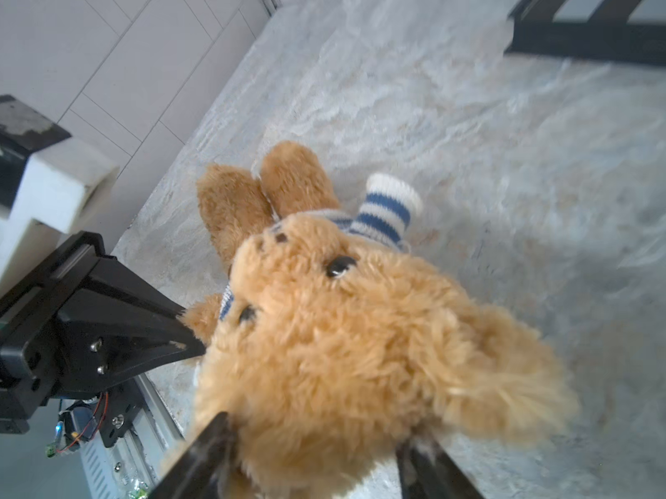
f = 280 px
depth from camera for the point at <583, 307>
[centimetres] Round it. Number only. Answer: 22
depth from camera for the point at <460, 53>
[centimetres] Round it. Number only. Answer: 38
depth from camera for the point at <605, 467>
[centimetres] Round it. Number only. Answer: 18
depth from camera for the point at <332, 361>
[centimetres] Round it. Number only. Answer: 9
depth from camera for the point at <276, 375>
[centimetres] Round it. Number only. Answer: 9
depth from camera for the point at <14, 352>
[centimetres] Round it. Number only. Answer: 11
